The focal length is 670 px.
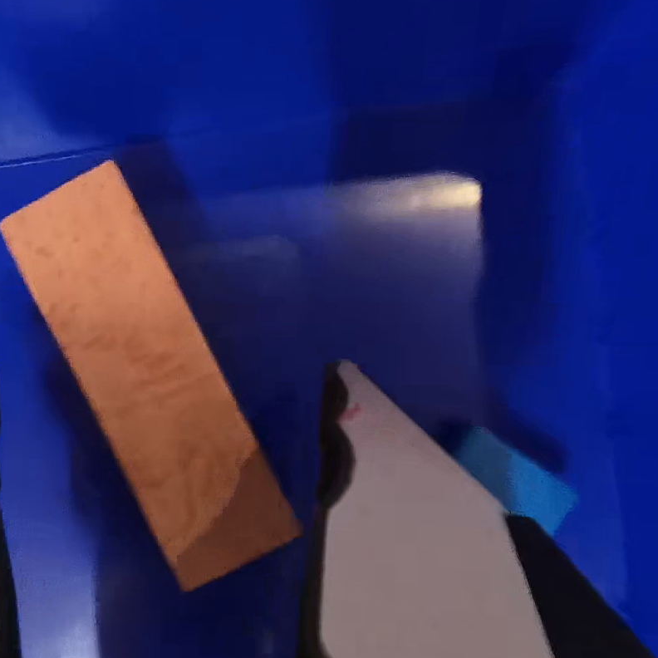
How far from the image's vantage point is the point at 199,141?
176mm

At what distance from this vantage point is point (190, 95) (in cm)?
15.9

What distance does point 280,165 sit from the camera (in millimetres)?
179

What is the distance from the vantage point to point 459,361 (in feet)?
0.60

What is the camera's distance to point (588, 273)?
0.621 feet

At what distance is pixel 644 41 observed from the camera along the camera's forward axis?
0.564 feet

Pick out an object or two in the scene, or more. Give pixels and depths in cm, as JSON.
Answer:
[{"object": "blue bin", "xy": [140, 37], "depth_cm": 13.4}, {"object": "tan wooden block", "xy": [145, 370], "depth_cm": 13.4}]
